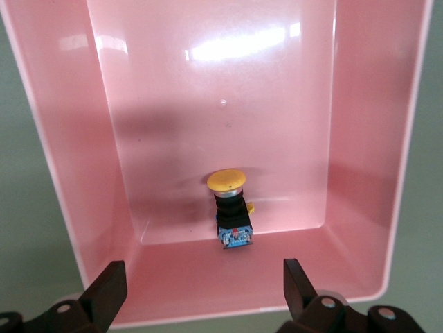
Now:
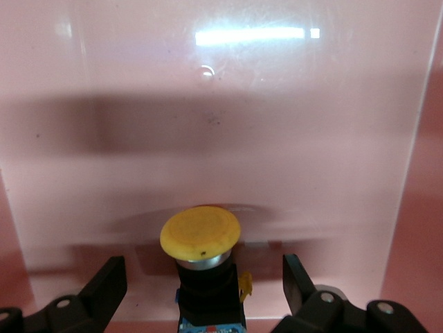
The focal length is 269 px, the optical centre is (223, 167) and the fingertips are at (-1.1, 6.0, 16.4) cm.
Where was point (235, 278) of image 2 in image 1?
[245, 203]
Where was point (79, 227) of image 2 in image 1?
[160, 186]
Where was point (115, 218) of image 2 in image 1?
[179, 180]
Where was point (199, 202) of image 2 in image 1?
[223, 168]
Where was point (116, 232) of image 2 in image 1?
[180, 188]
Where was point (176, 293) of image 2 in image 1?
[215, 215]
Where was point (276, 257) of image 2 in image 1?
[266, 196]
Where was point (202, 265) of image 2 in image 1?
[229, 194]
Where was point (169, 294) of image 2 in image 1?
[209, 222]
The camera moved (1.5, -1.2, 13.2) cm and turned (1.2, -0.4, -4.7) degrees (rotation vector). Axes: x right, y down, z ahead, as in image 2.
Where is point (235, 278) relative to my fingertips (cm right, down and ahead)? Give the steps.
Match in image 1: (245, 203)
Lens distortion: small
Corrected for the turn = (245, 203) rotated by (-1.2, 0.4, 4.7) degrees = (244, 211)
Shift in y = 211 - 278 = -67 px
Pixels from centre = 211 - 167 = 44 px
Depth = (focal length · move down - pixels from centre · move ahead) / shift = (269 · (-1.2) - 44 · 13.2) / (-67) = (-322.8 - 580.8) / (-67) = -903.6 / (-67) = 13.5 cm
Right of the camera = (x - centre x) · depth / focal length = (235 - 223) · 13.5 / 269 = 0.6 cm
Down from the camera = (y - centre y) · depth / focal length = (278 - 167) · 13.5 / 269 = 5.6 cm
From the fingertips = (right, down, depth) - fingertips = (0.6, 5.6, 13.5) - (-1.1, 6.0, 16.4) = (1.7, -0.4, -2.9) cm
Would the fingertips close on that exact spot? maybe
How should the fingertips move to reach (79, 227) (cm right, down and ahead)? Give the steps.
Match in image 1: (160, 186)
Lens distortion: small
Corrected for the turn = (160, 186) rotated by (-1.2, 0.4, 4.7) degrees = (160, 186)
Shift in x = 160 - 79 = 81 px
Pixels from centre = 160 - 223 = -63 px
Depth = (focal length · move right - pixels from centre · move ahead) / shift = (269 · 1.5 - (-63) · 13.2) / 81 = (403.5 - (-831.6)) / 81 = 1235.1 / 81 = 15.2 cm
Right of the camera = (x - centre x) · depth / focal length = (79 - 223) · 15.2 / 269 = -8.1 cm
Down from the camera = (y - centre y) · depth / focal length = (227 - 167) · 15.2 / 269 = 3.4 cm
From the fingertips = (right, down, depth) - fingertips = (-8.1, 3.4, 15.2) - (-1.1, 6.0, 16.4) = (-7.0, -2.6, -1.2) cm
Would the fingertips close on that exact spot? no
